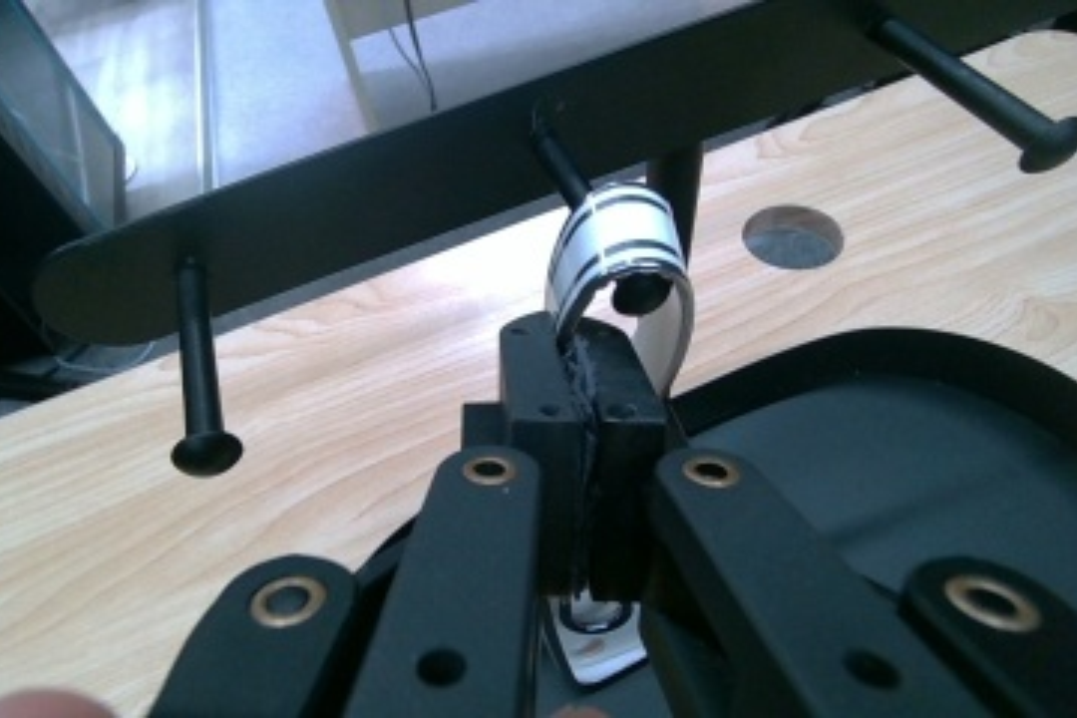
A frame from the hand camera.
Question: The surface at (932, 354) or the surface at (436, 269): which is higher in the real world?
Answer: the surface at (932, 354)

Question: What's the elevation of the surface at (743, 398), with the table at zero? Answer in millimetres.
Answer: approximately 17 millimeters

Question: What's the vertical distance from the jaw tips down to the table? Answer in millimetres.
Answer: approximately 156 millimeters

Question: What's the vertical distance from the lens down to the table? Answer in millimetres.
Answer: approximately 250 millimeters

